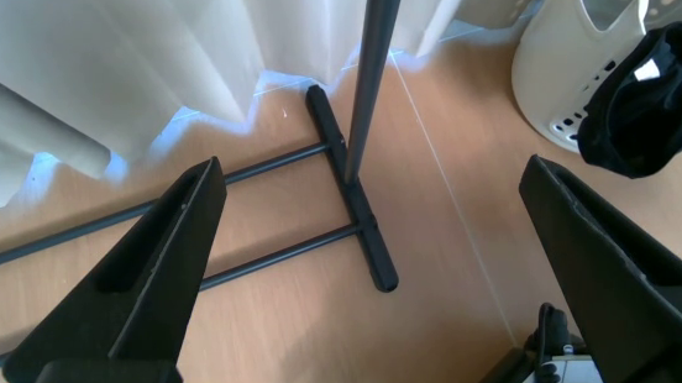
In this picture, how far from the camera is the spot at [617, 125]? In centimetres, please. About 51.3 centimetres.
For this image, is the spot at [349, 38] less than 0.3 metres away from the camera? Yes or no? no
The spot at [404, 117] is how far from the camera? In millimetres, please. Its depth is about 806 millimetres.
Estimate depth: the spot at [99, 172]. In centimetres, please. It's 71.6 centimetres away.
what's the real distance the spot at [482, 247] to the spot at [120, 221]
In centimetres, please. The distance is about 66.3 centimetres.
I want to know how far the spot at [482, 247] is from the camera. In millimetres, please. That's 746 millimetres.
